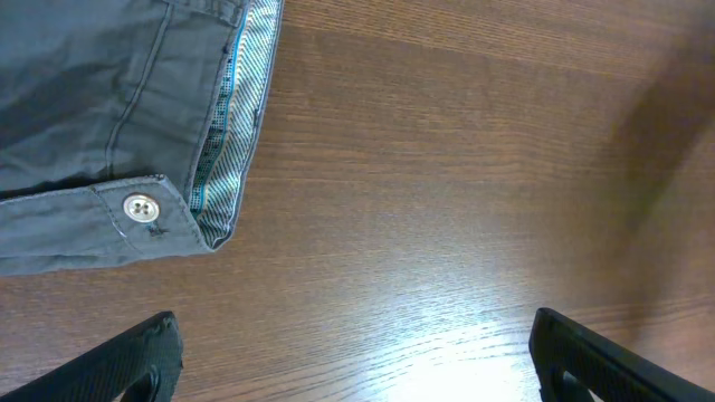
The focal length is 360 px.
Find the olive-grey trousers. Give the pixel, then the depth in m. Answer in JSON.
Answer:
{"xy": [99, 101], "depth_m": 0.172}

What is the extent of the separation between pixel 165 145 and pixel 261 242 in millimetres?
96

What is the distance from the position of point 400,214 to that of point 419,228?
0.021 meters

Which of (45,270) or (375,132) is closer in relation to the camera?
(45,270)

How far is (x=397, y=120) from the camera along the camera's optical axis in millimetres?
276

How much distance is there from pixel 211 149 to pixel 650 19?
0.453m

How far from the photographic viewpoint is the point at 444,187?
11.67 inches

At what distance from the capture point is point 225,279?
0.784 ft

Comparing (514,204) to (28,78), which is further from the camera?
(514,204)

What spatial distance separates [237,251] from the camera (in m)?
0.240

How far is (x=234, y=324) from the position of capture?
243mm

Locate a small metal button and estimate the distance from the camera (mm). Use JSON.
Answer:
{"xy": [140, 204], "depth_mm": 165}

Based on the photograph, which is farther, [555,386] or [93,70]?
[93,70]

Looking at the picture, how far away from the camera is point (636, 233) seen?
0.394 m

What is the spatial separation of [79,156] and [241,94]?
84 mm

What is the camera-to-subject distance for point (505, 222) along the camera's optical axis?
0.324 metres

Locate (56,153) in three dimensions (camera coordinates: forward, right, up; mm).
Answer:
(156, -132, 21)

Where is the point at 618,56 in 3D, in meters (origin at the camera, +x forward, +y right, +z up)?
(0.362, 0.262, 0.147)

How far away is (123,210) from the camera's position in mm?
166
